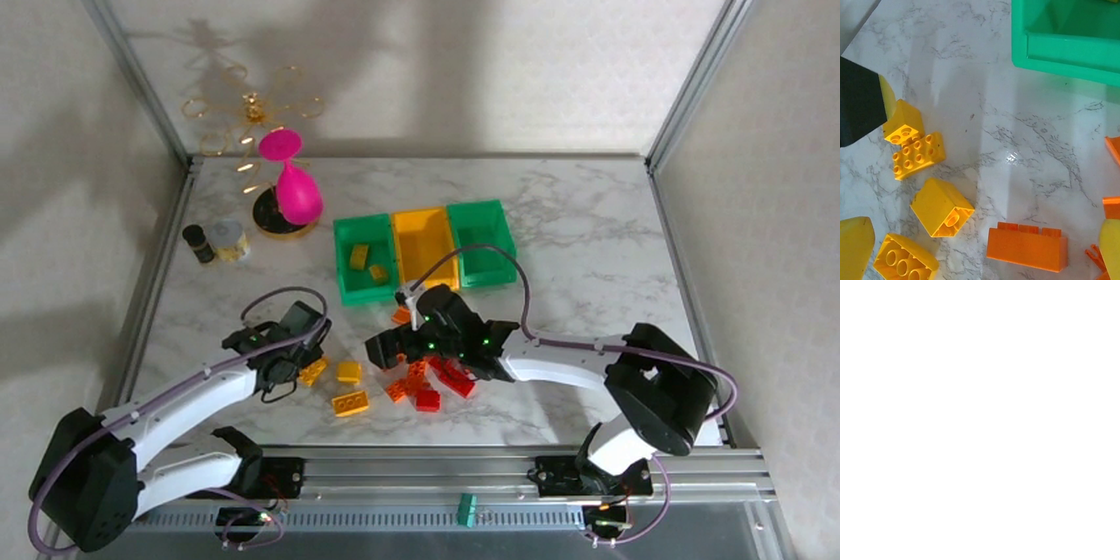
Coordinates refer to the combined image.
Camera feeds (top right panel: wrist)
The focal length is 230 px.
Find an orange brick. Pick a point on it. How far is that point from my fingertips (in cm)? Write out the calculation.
Where the fingertips would meet: at (986, 230), depth ≈ 9.3 cm
Orange brick: at (1027, 248), depth ≈ 14.3 cm
Ahead = object depth - fingertip depth = 14.3 - 9.3 = 5.0 cm
Right of the fingertips ≈ 2.6 cm
Down from the fingertips ≈ 3.0 cm
Total distance = √(ahead² + right² + down²) = √(5.0² + 2.6² + 3.0²) = 6.4 cm
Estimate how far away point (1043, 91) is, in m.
0.211
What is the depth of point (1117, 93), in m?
0.179
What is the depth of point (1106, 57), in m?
0.153
